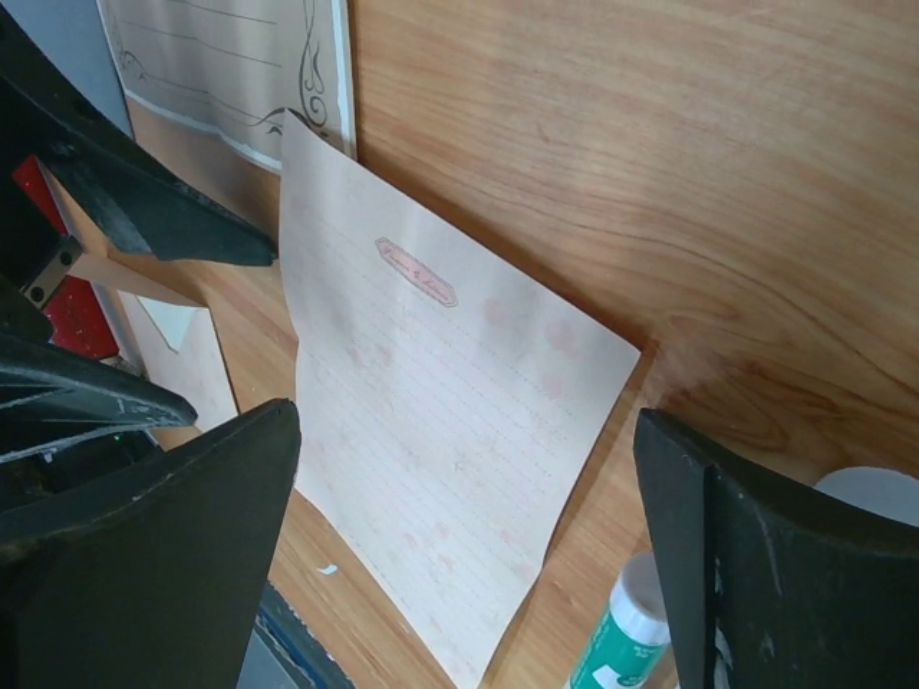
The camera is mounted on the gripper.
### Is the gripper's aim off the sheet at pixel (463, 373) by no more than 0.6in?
no

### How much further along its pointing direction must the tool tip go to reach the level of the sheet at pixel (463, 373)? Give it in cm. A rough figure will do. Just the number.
3

